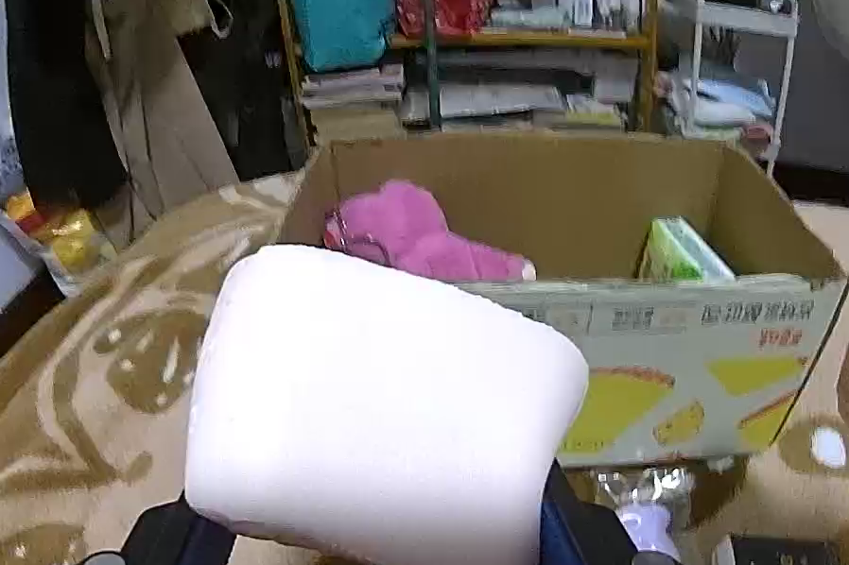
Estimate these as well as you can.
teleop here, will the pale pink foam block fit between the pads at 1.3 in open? no
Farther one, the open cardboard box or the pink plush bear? the pink plush bear
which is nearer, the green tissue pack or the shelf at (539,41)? the green tissue pack
